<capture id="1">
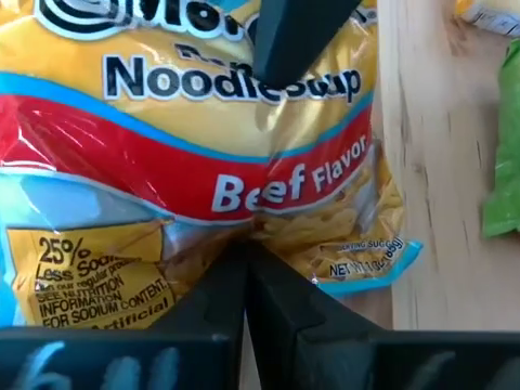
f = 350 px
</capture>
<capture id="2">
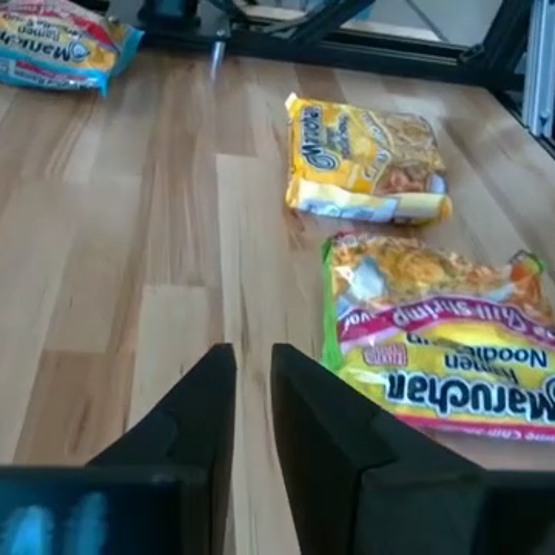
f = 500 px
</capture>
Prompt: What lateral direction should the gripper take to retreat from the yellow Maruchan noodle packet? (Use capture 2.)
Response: Left.

